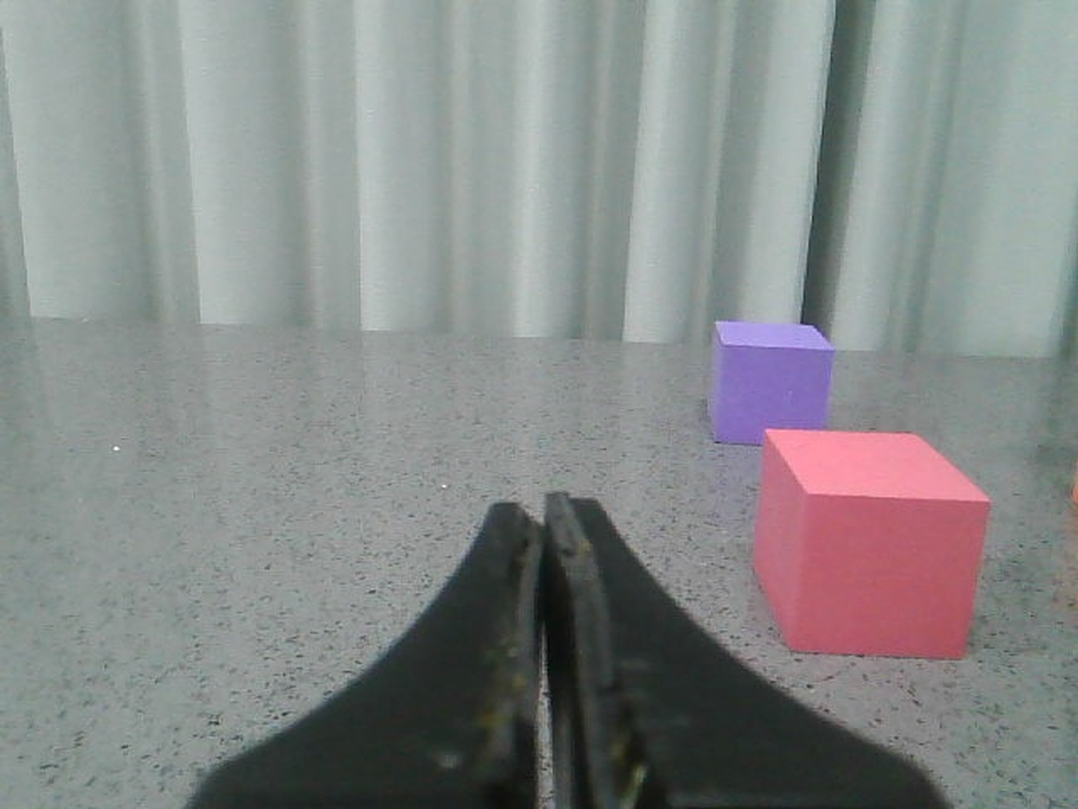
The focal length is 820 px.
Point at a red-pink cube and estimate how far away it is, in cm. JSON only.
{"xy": [869, 521], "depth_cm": 27.5}
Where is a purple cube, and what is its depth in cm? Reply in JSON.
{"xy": [768, 366], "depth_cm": 46.6}
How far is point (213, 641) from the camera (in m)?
0.289
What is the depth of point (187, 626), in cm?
29.8
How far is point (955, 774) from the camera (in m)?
0.236
